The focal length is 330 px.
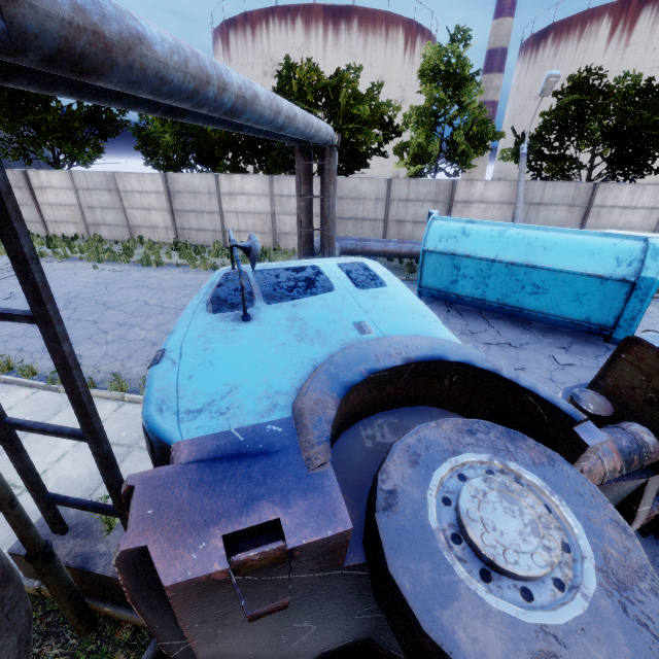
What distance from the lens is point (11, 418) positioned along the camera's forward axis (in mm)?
2916

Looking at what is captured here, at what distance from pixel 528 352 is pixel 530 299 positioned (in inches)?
62.6

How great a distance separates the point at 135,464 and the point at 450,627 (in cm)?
537

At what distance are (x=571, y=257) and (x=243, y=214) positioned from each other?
14.7 metres

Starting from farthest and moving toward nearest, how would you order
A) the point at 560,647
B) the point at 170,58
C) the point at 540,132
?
1. the point at 540,132
2. the point at 170,58
3. the point at 560,647

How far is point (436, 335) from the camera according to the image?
8.66ft

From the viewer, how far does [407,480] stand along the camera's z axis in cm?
171

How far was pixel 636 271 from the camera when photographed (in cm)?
760

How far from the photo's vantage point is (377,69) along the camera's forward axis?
2650 inches

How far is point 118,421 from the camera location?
6.04m

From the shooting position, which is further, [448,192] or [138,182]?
[138,182]

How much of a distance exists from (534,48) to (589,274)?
9710 centimetres

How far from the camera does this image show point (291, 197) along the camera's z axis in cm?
1656

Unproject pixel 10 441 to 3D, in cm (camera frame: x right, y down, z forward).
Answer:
(-288, 101, 298)

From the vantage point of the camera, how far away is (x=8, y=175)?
61.6ft

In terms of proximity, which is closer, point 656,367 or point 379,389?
point 379,389

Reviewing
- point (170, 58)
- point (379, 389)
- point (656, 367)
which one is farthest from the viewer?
point (170, 58)

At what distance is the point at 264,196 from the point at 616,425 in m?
17.0

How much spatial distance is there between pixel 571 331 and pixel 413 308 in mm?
9250

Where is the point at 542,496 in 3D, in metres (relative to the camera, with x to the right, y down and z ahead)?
(1.12, 0.88, 1.73)

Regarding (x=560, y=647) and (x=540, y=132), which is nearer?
(x=560, y=647)

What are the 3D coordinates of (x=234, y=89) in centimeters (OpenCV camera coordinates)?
(-118, -297, 407)

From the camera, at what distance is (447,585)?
1.35 m
